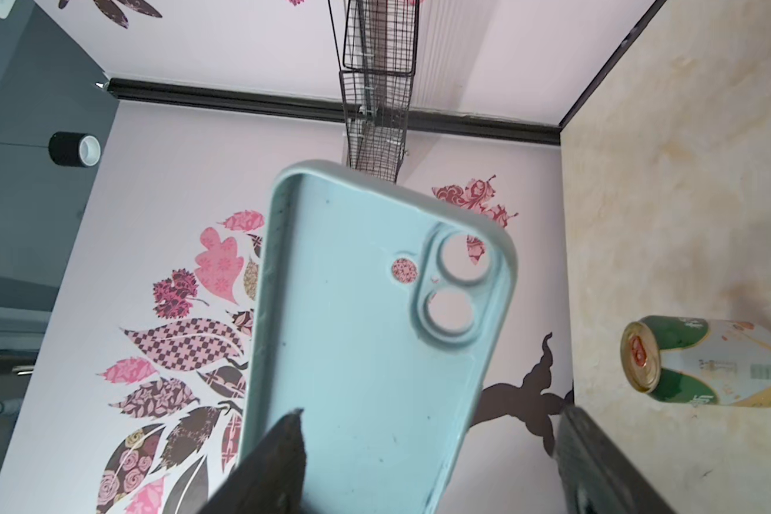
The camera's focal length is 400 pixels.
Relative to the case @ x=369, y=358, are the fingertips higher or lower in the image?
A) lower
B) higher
A)
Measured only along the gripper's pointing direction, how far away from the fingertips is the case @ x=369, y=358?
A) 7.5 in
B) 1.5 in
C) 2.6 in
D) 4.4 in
B)
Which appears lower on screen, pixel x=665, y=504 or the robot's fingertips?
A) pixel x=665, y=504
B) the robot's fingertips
A)
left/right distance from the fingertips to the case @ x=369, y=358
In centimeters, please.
1.9 cm left
